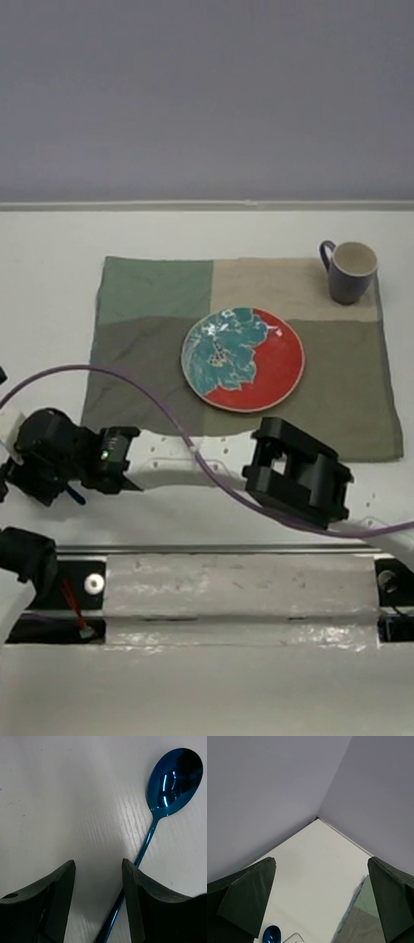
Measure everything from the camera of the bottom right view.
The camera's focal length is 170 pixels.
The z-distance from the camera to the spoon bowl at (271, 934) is 35 cm.
